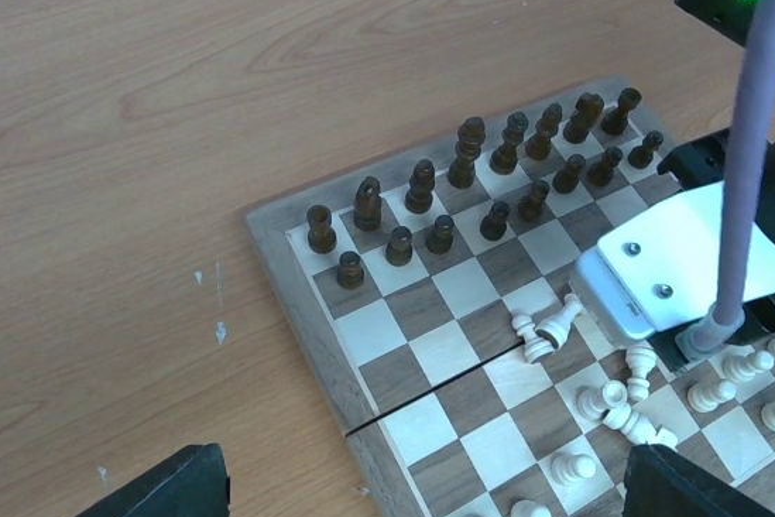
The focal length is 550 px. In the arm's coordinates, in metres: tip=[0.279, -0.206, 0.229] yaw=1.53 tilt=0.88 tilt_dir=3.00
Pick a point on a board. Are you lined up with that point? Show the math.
Board: pixel (453, 425)
Going straight down, the gripper lands at: (380, 516)
Gap right in the picture: about 0.037 m
Gap up in the picture: about 0.044 m
Picture right, in the arm's axes = (cos(yaw), sin(yaw)) = (cos(1.53), sin(1.53)) = (0.041, 0.999)
Picture up, in the arm's axes = (-sin(yaw), cos(yaw)) = (-0.999, 0.041)
Move = gap right * picture right + gap up * picture up = 0.037 * (0.041, 0.999) + 0.044 * (-0.999, 0.041) = (-0.042, 0.039) m
New position = tip + move = (0.279, -0.206) + (-0.042, 0.039) = (0.237, -0.167) m
Distance to move = sqrt((-0.042)^2 + 0.039^2) = 0.057 m
Lined up (within 0.02 m)? 0.057 >= 0.02, so no
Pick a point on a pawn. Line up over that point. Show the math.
Pawn: pixel (566, 177)
Going straight down, the gripper lands at: (380, 516)
Gap right in the picture: about 0.108 m
Gap up in the picture: about 0.195 m
Picture right, in the arm's axes = (cos(yaw), sin(yaw)) = (cos(1.53), sin(1.53)) = (0.041, 0.999)
Picture up, in the arm's axes = (-sin(yaw), cos(yaw)) = (-0.999, 0.041)
Move = gap right * picture right + gap up * picture up = 0.108 * (0.041, 0.999) + 0.195 * (-0.999, 0.041) = (-0.190, 0.116) m
New position = tip + move = (0.279, -0.206) + (-0.190, 0.116) = (0.089, -0.090) m
Distance to move = sqrt((-0.190)^2 + 0.116^2) = 0.223 m
Already lined up (within 0.02 m)? 0.223 >= 0.02, so no
